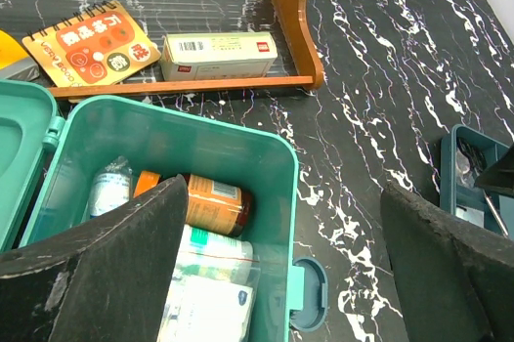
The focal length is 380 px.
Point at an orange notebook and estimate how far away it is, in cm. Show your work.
Position in the image: (93, 42)
Edges: (44, 71), (141, 29)
Apparent size = sqrt((141 - 44)**2 + (71 - 29)**2) = 106 px
Physical size ~ 10.5 cm
Distance = focal length * physical size / apparent size = 380 * 10.5 / 106 = 37.6 cm
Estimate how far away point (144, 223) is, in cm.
10.7
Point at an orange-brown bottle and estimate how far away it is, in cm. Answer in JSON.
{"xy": [210, 203], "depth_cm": 32.2}
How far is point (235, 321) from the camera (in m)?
0.265
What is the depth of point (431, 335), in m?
0.097
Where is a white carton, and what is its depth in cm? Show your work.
Position in the image: (220, 54)
Edges: (218, 33), (219, 78)
Apparent size = sqrt((219 - 218)**2 + (78 - 33)**2) = 45 px
Physical size ~ 4.6 cm
Distance = focal length * physical size / apparent size = 380 * 4.6 / 45 = 38.8 cm
